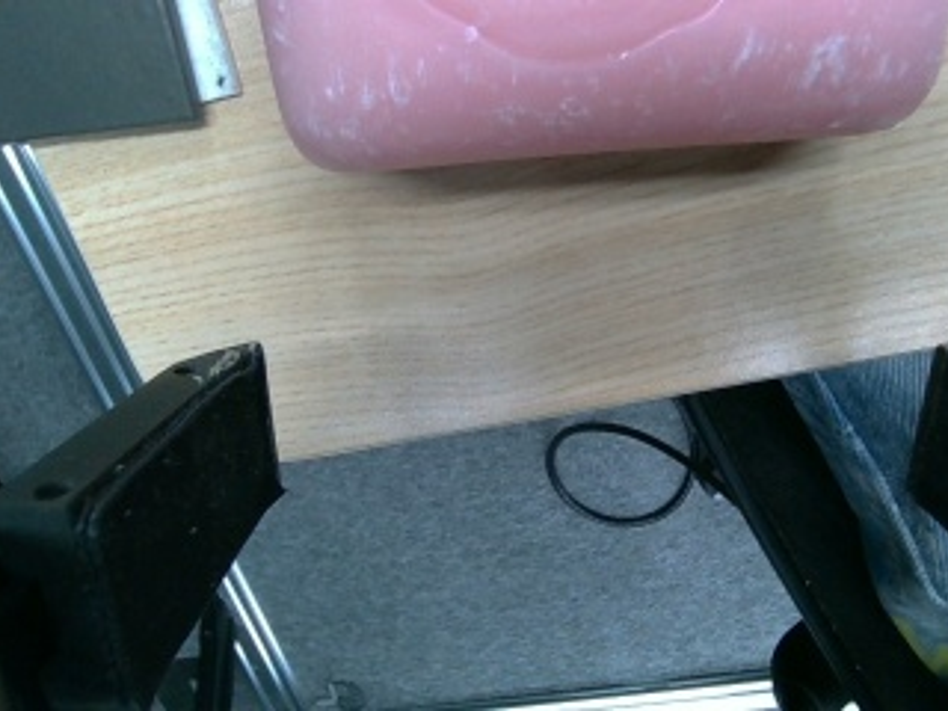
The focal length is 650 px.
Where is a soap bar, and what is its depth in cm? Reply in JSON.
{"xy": [608, 75], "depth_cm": 6.9}
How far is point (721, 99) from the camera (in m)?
0.07
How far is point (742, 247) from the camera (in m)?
0.10
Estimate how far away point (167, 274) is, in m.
0.12
